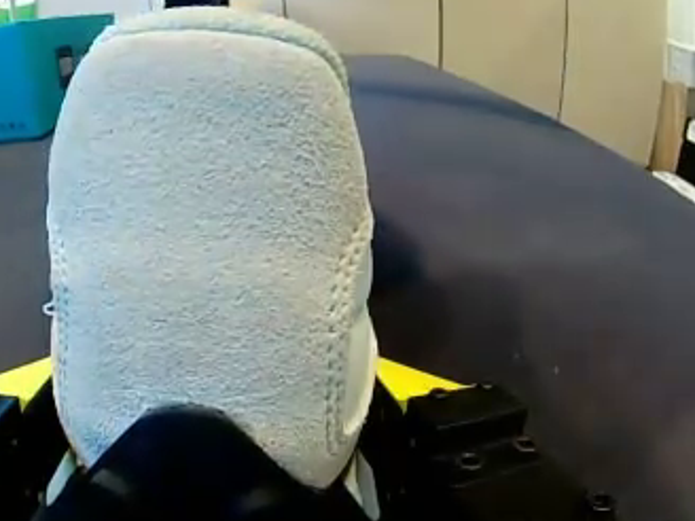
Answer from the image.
> How far is the point at x=282, y=447 located from the point at x=484, y=356?
(A) 117 mm (B) 183 mm
(A)
> Which object, the point at x=484, y=356 or the point at x=212, y=320, has more distance to the camera?
(A) the point at x=484, y=356 (B) the point at x=212, y=320
(A)
> Work out how far the point at x=282, y=447 is from the camera's viewpoint.
(A) 83 mm (B) 131 mm (C) 52 mm (D) 33 mm
(A)
